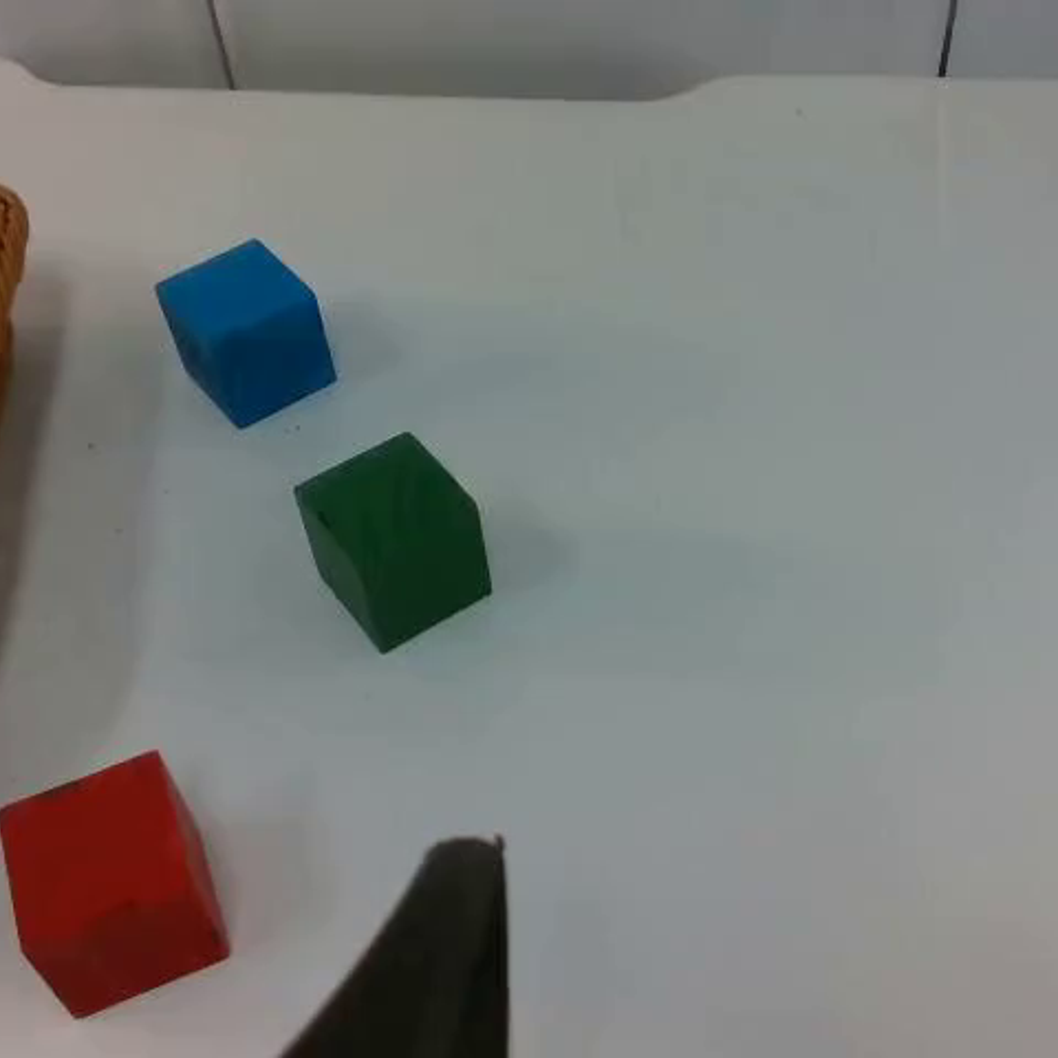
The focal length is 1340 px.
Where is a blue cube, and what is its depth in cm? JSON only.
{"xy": [243, 318], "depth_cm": 54.3}
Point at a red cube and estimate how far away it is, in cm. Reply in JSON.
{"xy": [106, 860], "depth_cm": 39.1}
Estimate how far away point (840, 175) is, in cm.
67.5
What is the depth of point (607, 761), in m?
0.46
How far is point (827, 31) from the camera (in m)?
0.72
